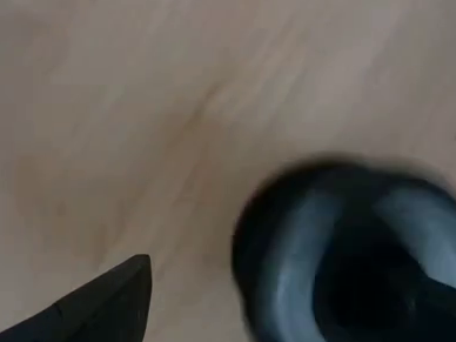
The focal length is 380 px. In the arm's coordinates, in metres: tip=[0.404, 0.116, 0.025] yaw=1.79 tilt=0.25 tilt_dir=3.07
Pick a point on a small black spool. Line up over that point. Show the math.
Small black spool: at (344, 223)
Where the gripper would land: (258, 271)
Error right in the picture ≈ 0.017 m
Error up in the picture ≈ 0.017 m
Picture right, in the arm's axes = (cos(yaw), sin(yaw)) = (cos(1.79), sin(1.79)) = (-0.217, 0.976)
Picture up, in the arm's axes = (-sin(yaw), cos(yaw)) = (-0.976, -0.217)
Move = error right × picture right + error up × picture up = 0.017 × (-0.217, 0.976) + 0.017 × (-0.976, -0.217) = (-0.020, 0.013) m
Target = tip + move = (0.404, 0.116) + (-0.020, 0.013) = (0.384, 0.129) m
Length of the move = √((-0.020)² + 0.013²) = 0.024 m
Already lined up (within 0.02 m)? 0.024 ≥ 0.02, so no
